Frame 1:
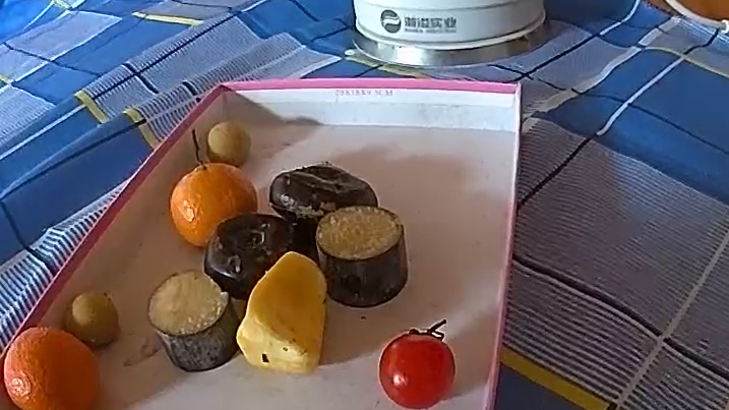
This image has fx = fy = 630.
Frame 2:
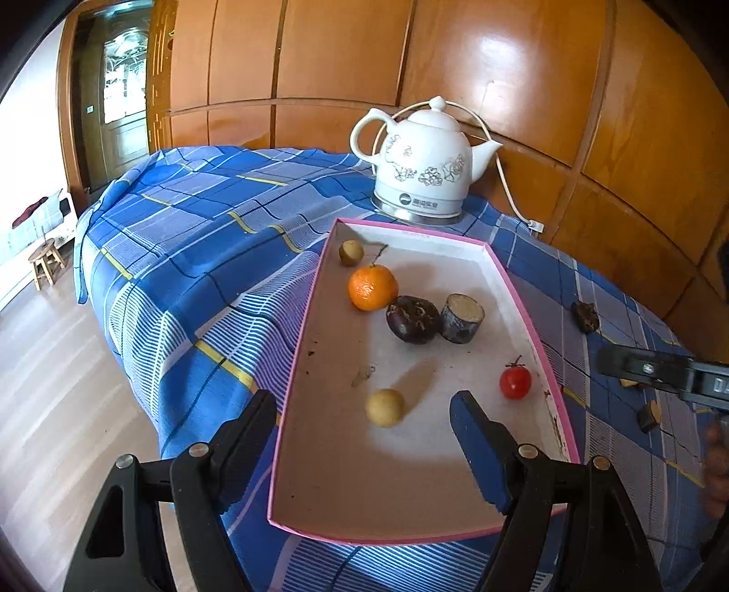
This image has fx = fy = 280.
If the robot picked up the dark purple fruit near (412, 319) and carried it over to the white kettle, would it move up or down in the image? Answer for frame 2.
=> up
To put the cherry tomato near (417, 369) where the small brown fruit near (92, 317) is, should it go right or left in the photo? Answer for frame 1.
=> left
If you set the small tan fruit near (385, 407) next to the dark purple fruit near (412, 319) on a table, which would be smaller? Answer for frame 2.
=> small tan fruit
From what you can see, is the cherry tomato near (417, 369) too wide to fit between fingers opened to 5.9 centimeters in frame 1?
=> no
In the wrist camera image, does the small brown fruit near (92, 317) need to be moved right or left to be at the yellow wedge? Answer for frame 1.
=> right
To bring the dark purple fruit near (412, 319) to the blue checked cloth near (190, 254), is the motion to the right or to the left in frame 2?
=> left
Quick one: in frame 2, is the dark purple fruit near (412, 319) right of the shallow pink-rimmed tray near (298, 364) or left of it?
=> right
